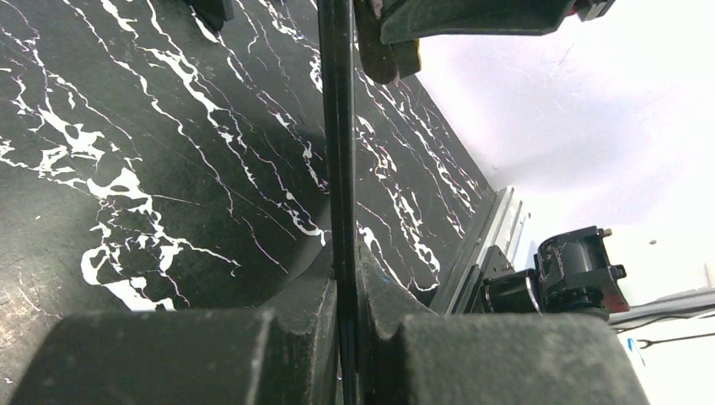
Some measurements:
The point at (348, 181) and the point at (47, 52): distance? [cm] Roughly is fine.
25 cm
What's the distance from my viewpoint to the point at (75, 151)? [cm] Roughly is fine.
21 cm
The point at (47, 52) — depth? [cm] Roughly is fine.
23 cm
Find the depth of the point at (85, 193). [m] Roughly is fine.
0.21 m
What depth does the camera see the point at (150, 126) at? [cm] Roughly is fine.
25 cm
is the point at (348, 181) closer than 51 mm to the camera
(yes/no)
no
